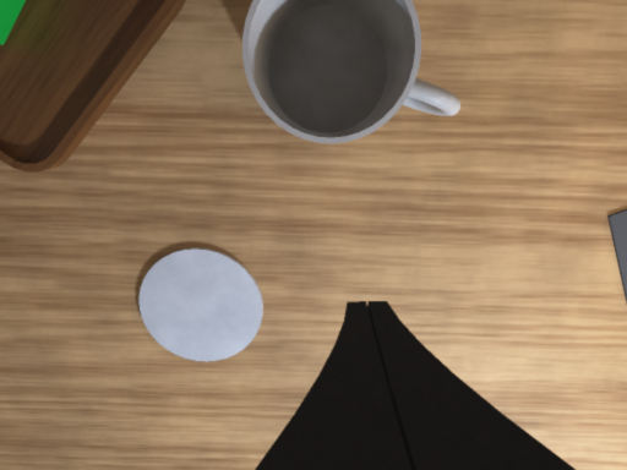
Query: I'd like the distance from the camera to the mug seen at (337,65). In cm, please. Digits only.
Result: 26.8
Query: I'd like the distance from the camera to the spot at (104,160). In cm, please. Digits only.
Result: 29.2
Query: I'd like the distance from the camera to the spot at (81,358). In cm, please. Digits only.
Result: 34.0
